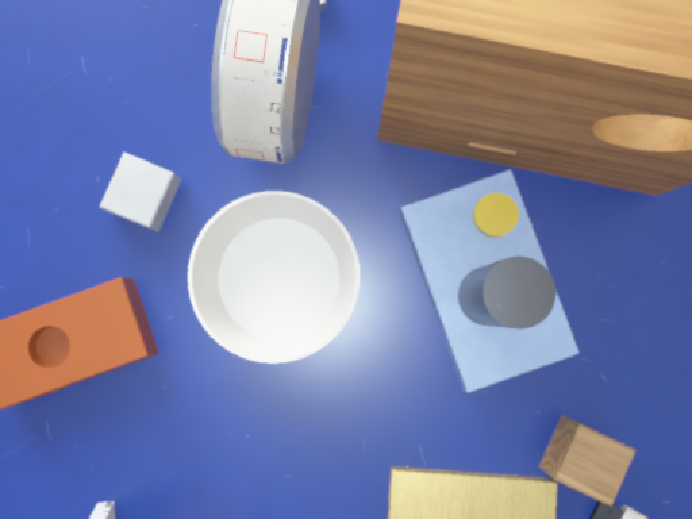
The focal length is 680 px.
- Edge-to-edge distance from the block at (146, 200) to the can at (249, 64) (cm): 3.2
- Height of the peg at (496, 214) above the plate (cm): 0.7
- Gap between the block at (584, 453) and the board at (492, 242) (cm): 2.8
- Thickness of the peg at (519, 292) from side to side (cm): 2.9
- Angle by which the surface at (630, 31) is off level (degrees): 0
